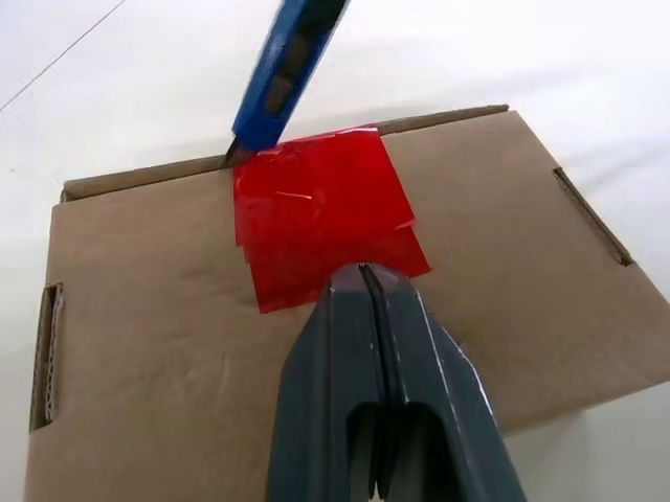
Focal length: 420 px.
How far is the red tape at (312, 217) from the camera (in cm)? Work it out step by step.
True size ≈ 5.0 cm
Edges: (236, 237), (404, 195)
Size in pixels = √((404 − 236)² + (237 − 195)²) = 173 px
Depth = focal length × true size / size in pixels = 420 × 5.0 / 173 = 12.1 cm
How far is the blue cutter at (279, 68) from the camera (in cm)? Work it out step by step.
True size ≈ 1.4 cm
Edges: (258, 58), (307, 83)
Size in pixels = √((307 − 258)² + (83 − 58)²) = 55 px
Depth = focal length × true size / size in pixels = 420 × 1.4 / 55 = 10.7 cm
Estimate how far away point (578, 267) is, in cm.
11.1
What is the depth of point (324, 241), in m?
0.112
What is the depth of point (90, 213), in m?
0.117
